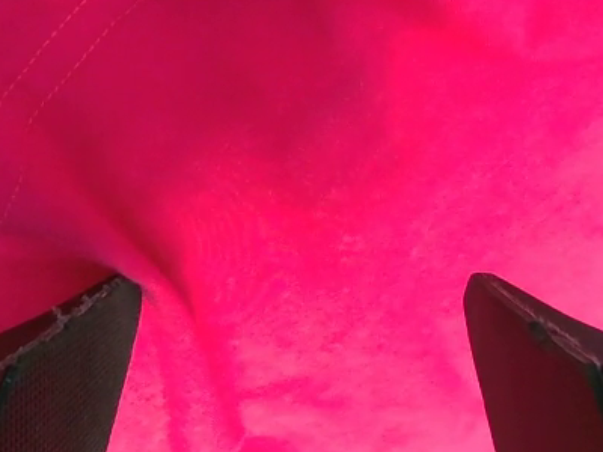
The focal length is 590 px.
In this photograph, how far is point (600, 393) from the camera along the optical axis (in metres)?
0.082

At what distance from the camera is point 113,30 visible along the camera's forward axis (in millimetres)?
119

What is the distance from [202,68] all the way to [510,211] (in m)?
0.096

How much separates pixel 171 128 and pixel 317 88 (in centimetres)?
3.4

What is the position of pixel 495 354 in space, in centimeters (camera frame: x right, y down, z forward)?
(4.2, 2.8, 12.6)

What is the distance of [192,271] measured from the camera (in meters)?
0.143

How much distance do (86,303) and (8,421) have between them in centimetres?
3.6

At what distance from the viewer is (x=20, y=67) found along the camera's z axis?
0.380 feet

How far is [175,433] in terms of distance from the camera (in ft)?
0.525

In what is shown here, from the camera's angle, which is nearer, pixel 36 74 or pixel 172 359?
pixel 36 74

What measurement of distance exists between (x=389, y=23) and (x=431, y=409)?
0.390 ft

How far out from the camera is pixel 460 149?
0.510 ft

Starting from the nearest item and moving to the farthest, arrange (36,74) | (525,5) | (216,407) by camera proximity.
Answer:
(36,74) < (525,5) < (216,407)

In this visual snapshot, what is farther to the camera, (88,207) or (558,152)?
(558,152)

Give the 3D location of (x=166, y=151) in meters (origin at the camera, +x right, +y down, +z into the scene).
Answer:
(-0.030, -0.017, 0.131)

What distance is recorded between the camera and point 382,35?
5.30 inches

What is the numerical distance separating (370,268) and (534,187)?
54 mm

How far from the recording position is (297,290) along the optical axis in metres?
0.156

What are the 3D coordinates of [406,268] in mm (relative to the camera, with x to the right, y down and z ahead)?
(29, 12, 165)

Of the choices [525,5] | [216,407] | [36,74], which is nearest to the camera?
[36,74]

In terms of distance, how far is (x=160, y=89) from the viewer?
0.126m
